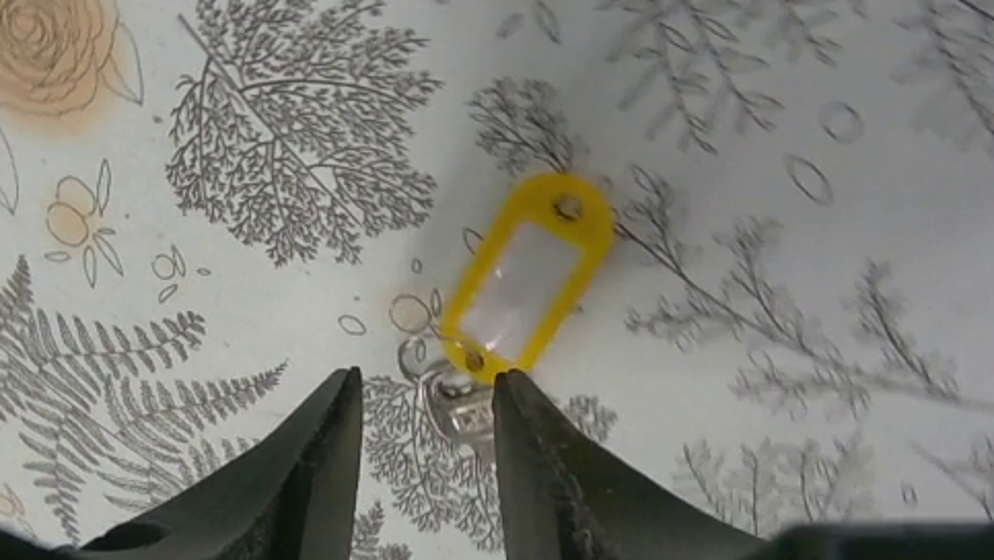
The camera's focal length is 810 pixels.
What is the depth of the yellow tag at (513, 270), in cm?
16.3
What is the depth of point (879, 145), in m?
0.14
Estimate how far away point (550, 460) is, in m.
0.10
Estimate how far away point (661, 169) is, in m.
0.15
